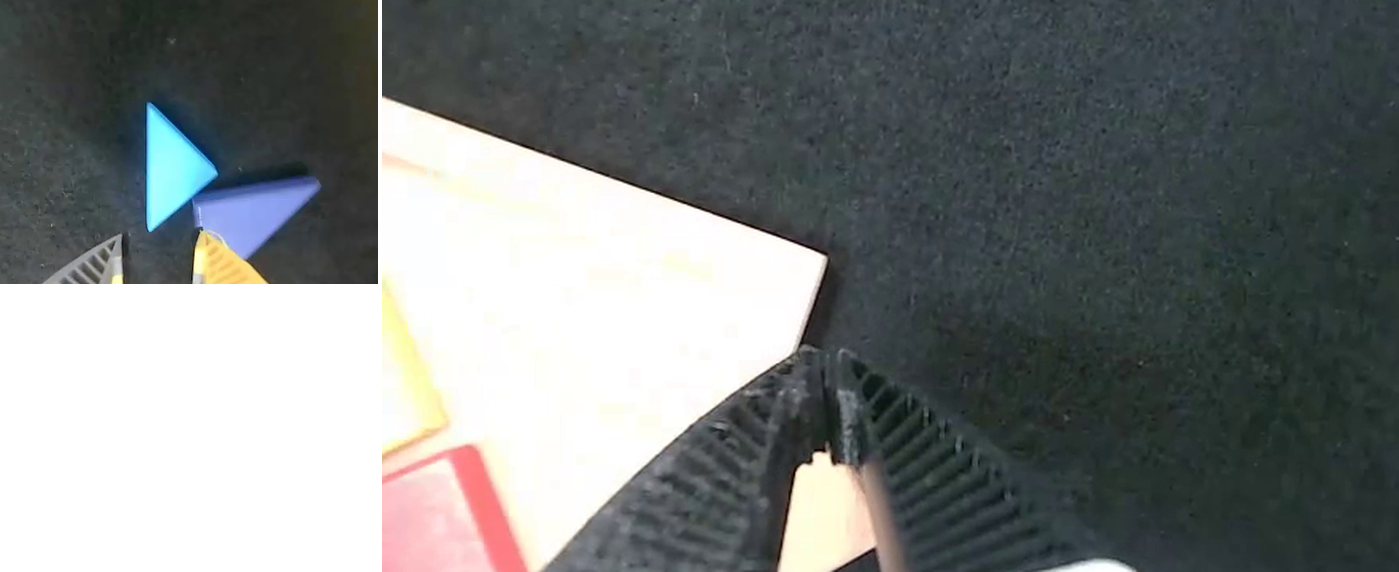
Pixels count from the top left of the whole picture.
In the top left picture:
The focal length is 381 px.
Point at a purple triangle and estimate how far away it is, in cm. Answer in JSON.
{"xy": [256, 212], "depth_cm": 14.4}
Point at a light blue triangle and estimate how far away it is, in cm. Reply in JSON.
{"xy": [172, 168], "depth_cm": 13.4}
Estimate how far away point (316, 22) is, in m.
0.121
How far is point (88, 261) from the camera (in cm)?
11.3
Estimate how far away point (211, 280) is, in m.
0.108
